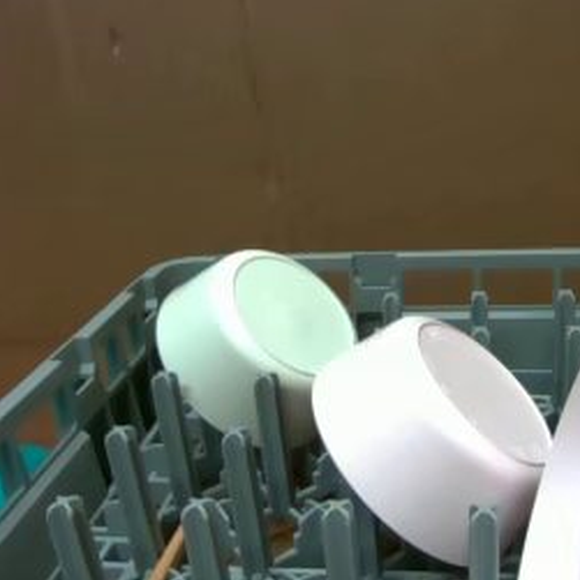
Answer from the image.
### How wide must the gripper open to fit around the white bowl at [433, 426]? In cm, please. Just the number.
10.2

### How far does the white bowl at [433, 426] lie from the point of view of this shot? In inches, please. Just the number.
11.4

